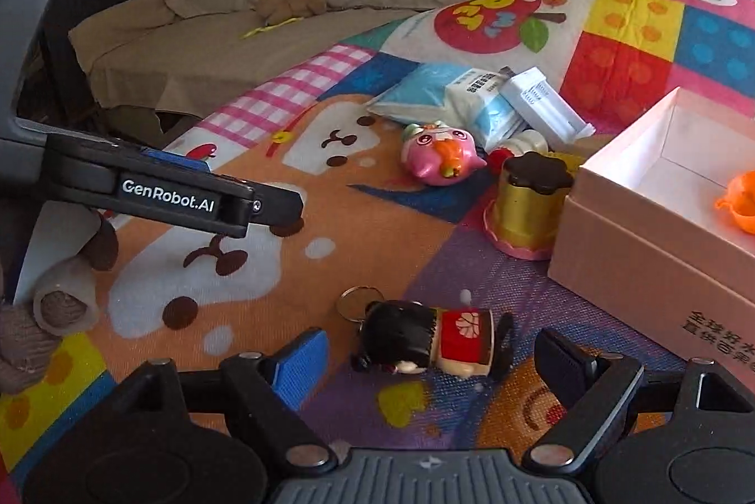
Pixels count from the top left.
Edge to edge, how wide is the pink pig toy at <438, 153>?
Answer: Around 48 mm.
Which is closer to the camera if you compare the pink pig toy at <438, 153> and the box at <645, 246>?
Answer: The box.
